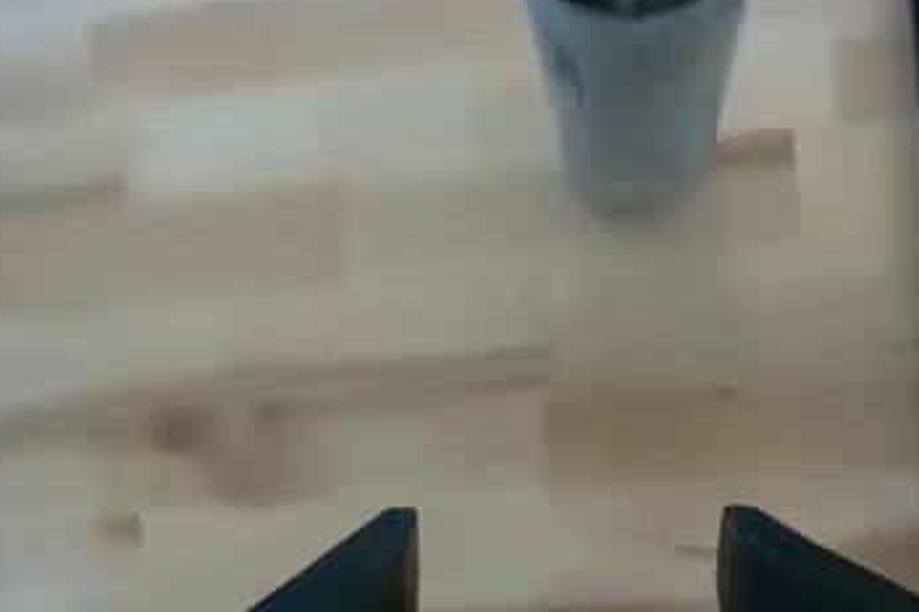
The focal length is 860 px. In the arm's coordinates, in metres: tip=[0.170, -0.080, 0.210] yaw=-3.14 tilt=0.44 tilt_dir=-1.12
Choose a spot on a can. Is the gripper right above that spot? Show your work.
Can: pixel (631, 1)
Going straight down, the gripper lands at: (655, 478)
Offset right in the image: about 0.000 m
Offset up in the image: about 0.110 m
Image right, in the arm's axes = (cos(yaw), sin(yaw)) = (cos(-3.14), sin(-3.14)) = (-1.000, -0.002)
Image up, in the arm's axes = (-sin(yaw), cos(yaw)) = (0.002, -1.000)
Move = offset right * image right + offset up * image up = 0.000 * (-1.000, -0.002) + 0.110 * (0.002, -1.000) = (0.000, -0.110) m
Goal = tip + move = (0.170, -0.080) + (0.000, -0.110) = (0.170, -0.190) m
Length of the move = sqrt(0.000^2 + (-0.110)^2) = 0.110 m
Lined up (within 0.02 m)? 0.110 >= 0.02, so no
